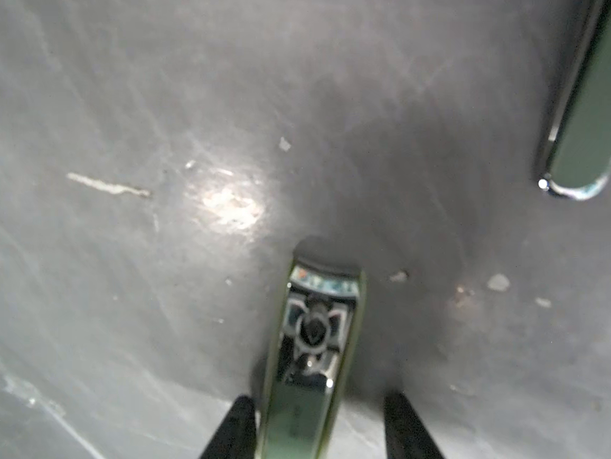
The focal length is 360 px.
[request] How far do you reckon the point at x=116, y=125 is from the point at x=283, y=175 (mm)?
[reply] about 36 mm
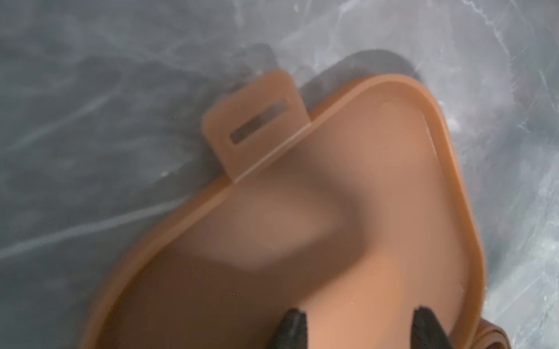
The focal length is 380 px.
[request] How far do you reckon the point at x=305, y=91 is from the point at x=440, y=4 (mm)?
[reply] about 54 mm
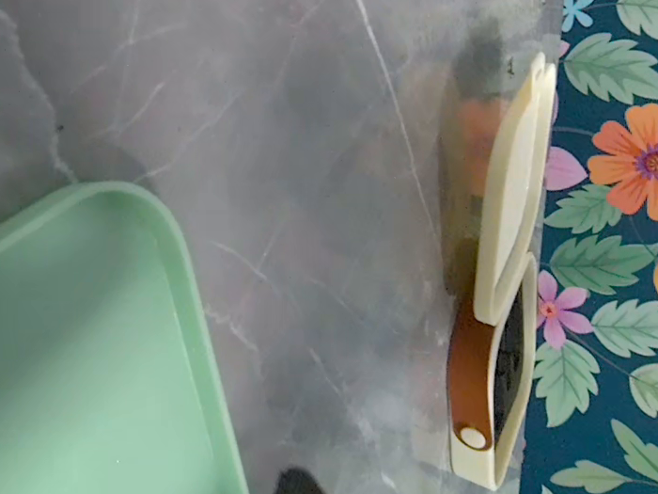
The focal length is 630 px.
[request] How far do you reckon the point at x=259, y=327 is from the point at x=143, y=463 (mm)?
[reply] about 52 mm
